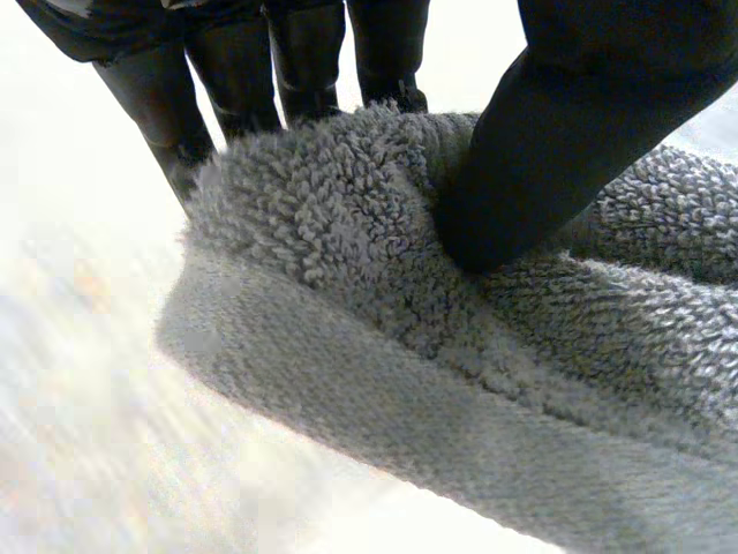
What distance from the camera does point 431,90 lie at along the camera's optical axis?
0.68 metres

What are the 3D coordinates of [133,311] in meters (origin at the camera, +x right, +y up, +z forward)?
(-0.274, -0.035, 0.521)

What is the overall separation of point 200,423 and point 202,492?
3.25 inches

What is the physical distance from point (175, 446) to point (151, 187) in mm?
307

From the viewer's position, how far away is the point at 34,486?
48.0 centimetres

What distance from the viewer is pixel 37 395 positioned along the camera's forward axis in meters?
0.48

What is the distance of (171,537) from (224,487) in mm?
77

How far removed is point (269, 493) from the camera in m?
0.56

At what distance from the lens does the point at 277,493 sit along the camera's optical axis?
565mm

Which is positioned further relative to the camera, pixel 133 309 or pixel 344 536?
pixel 133 309

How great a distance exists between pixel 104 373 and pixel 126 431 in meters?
0.07

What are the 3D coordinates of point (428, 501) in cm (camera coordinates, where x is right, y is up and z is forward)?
(5.4, -20.6, 42.1)

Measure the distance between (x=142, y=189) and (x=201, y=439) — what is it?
30.4 cm

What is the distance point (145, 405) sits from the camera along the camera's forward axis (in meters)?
0.52

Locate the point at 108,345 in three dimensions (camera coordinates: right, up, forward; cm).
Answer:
(-29.6, -7.4, 51.0)

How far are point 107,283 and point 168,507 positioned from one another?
26.9 cm

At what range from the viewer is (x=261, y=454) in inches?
22.13

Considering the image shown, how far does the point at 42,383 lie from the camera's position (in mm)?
486

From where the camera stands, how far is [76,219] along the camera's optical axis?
1.656ft
